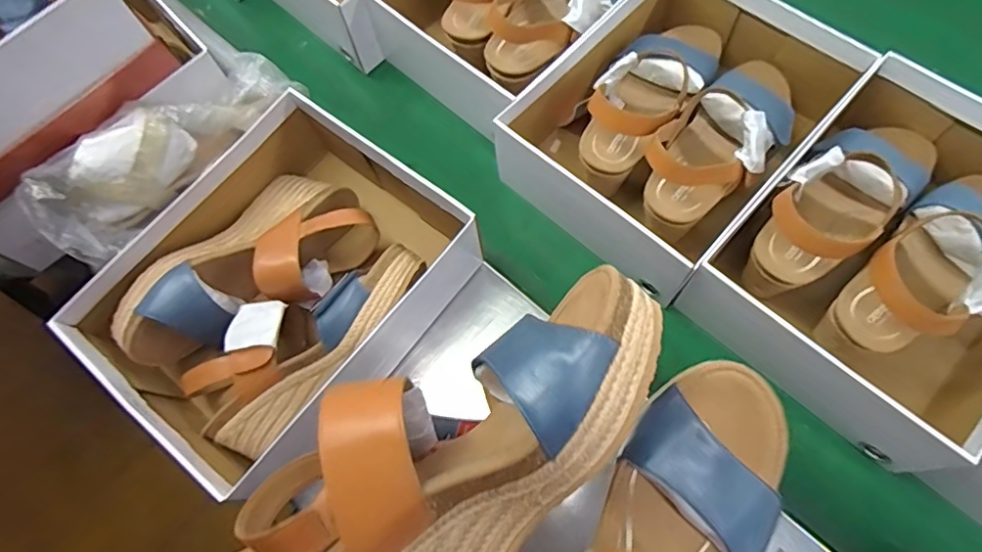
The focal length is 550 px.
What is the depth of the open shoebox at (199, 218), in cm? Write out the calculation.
Endpoints: (137, 422), (406, 165)
Physical size ≈ 36.0 cm
Size in pixels = √((406 - 137)² + (422 - 165)²) = 372 px
Distance from the camera = focal length · physical size / size in pixels = 550 · 36.0 / 372 = 53.2 cm
